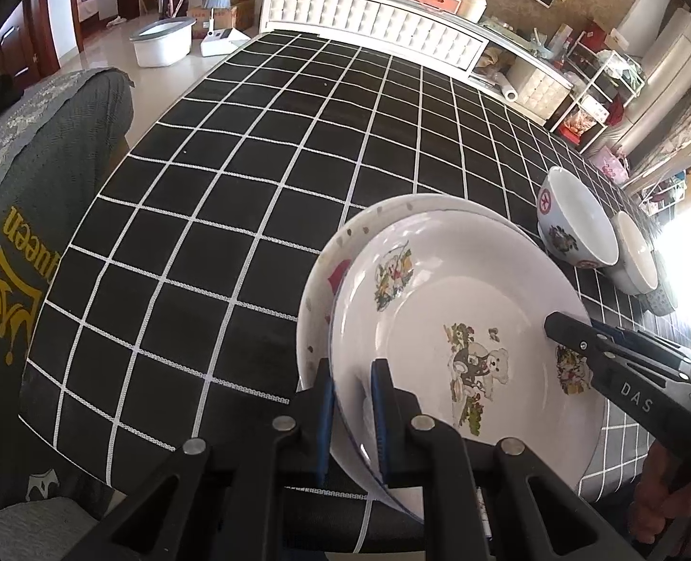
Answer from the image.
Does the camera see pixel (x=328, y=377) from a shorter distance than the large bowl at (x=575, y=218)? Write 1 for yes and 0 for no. 1
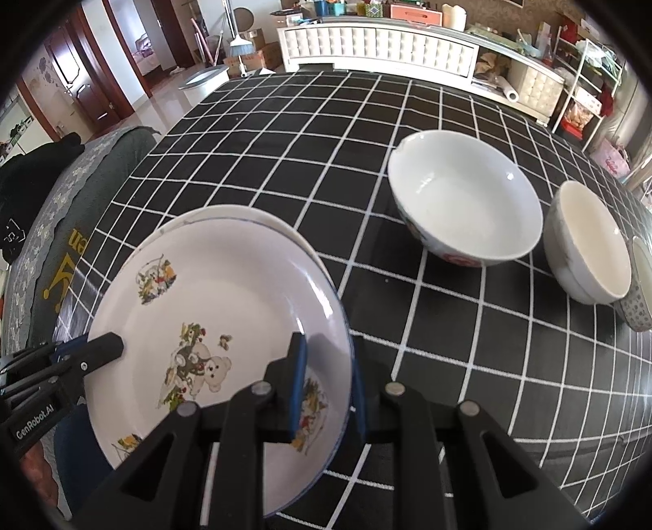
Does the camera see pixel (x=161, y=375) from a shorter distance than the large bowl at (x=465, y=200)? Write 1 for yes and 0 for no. 1
